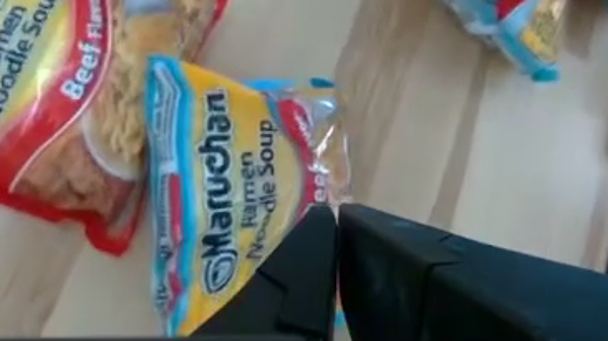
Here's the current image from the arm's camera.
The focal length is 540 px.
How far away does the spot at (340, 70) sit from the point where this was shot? The range from the camera to the spot at (340, 70) is 32.2 cm.
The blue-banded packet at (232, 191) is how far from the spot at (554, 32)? The spot at (554, 32) and the blue-banded packet at (232, 191) sit about 23.7 cm from each other.
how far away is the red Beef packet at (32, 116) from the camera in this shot Measured from the camera, the red Beef packet at (32, 116) is 22.0 cm away.
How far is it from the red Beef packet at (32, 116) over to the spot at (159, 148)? The direct distance between the red Beef packet at (32, 116) and the spot at (159, 148) works out to 5.5 cm.
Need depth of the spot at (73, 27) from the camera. The spot at (73, 27) lies at roughly 22.7 cm from the camera.
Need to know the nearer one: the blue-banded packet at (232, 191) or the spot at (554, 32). Comparing the blue-banded packet at (232, 191) with the spot at (554, 32), the nearer to the camera is the blue-banded packet at (232, 191).
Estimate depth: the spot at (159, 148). Relative to the camera, the spot at (159, 148) sits at a depth of 22.7 cm.
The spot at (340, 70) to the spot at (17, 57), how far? The direct distance between the spot at (340, 70) and the spot at (17, 57) works out to 17.7 cm.
